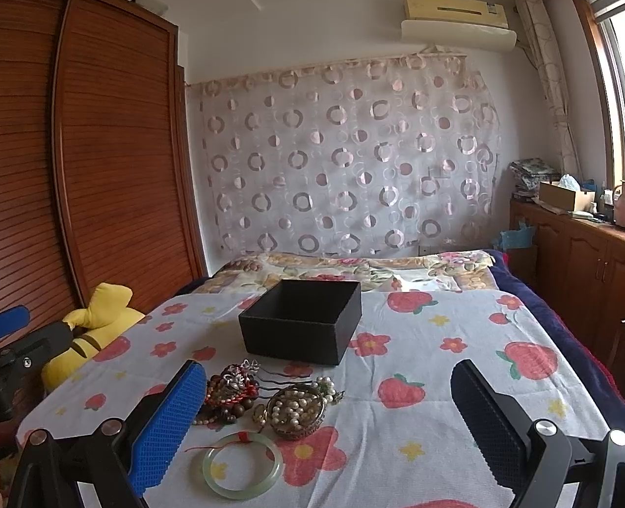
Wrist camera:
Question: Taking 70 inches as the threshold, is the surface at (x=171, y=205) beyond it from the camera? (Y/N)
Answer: N.

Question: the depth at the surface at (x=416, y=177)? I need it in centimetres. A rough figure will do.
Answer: About 206 centimetres.

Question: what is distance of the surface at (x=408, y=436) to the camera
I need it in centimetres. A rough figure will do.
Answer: About 22 centimetres.

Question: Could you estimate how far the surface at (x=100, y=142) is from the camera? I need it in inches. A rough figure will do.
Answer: About 34 inches.

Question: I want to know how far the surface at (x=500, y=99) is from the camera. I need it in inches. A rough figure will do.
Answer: About 69 inches.

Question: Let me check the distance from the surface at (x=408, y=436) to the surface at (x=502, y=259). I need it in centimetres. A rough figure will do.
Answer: About 138 centimetres.

